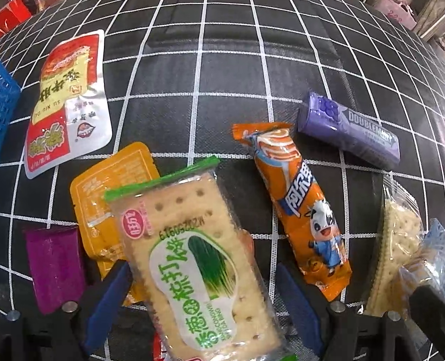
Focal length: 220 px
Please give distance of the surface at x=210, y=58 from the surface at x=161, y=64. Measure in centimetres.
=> 3.5
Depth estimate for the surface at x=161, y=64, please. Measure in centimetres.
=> 13.7
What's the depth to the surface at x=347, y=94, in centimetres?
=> 13.8
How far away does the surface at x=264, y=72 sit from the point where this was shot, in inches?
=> 5.5
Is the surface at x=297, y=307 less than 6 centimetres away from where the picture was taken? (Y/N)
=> N.
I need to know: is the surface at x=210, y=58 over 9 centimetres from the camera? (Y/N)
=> Y.
